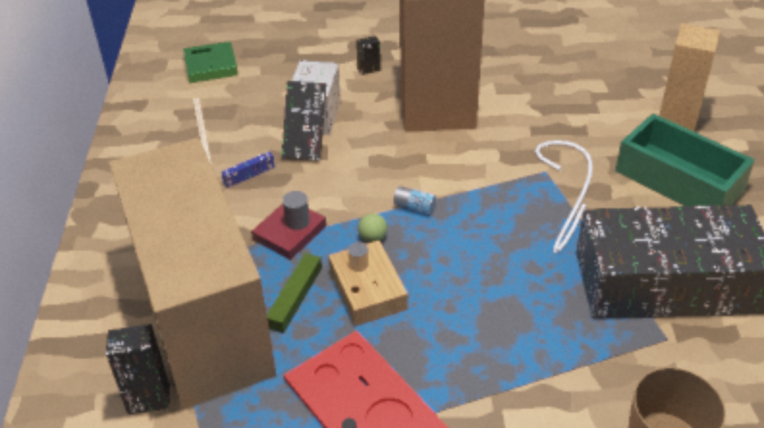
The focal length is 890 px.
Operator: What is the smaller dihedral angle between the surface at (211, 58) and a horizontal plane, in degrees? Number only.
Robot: 1
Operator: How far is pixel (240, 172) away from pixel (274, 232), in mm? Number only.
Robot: 127
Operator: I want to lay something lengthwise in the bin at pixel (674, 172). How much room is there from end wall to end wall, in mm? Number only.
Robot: 131
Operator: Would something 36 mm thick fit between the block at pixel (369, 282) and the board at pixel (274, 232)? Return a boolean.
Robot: True
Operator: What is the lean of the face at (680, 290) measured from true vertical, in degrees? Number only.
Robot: 0
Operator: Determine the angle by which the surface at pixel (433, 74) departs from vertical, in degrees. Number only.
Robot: 0
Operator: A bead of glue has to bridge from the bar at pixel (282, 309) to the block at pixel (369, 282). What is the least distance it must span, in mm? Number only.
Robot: 11
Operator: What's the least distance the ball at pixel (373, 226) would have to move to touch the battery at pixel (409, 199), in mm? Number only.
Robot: 41
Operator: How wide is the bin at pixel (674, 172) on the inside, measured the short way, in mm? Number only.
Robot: 65
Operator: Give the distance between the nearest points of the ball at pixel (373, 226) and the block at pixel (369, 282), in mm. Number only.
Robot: 14
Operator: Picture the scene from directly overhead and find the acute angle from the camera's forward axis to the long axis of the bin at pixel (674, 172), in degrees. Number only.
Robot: 46
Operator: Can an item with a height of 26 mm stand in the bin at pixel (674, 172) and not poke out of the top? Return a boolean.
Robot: True
